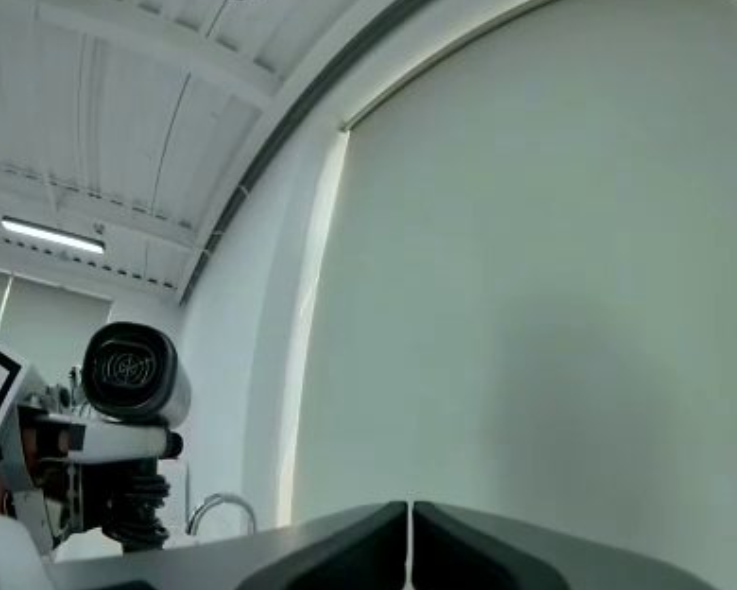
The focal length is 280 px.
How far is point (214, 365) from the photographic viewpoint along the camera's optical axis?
4.252ft

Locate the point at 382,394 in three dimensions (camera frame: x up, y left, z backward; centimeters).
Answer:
(-22.3, -2.9, -61.7)

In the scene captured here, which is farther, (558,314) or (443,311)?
(443,311)

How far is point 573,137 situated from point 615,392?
0.51 metres

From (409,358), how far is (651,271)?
18.56 inches

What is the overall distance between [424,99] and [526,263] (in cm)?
86.4

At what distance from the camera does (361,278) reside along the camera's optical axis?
33.25 inches

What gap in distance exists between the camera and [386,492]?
1.659ft

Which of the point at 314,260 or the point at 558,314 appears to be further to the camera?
the point at 314,260

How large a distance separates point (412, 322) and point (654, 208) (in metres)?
0.51

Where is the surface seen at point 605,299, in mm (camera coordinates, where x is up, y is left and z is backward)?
(8, -349, -344)

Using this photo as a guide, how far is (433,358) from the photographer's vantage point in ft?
1.80

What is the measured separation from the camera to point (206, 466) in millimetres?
1062

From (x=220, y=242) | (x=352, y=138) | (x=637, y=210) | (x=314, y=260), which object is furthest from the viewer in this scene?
(x=220, y=242)

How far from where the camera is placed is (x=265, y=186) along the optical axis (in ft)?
5.34

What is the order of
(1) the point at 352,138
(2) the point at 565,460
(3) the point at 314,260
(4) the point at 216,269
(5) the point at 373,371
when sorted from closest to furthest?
(2) the point at 565,460
(5) the point at 373,371
(3) the point at 314,260
(1) the point at 352,138
(4) the point at 216,269

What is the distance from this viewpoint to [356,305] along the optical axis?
2.679 ft

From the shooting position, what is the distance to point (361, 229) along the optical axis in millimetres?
949

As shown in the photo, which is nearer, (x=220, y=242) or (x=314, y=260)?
(x=314, y=260)

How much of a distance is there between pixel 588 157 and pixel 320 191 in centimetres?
99.7

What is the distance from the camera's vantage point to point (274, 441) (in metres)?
0.81

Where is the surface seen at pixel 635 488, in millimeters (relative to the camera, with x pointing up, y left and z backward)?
(-232, -339, -213)

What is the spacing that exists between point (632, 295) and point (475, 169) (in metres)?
0.47
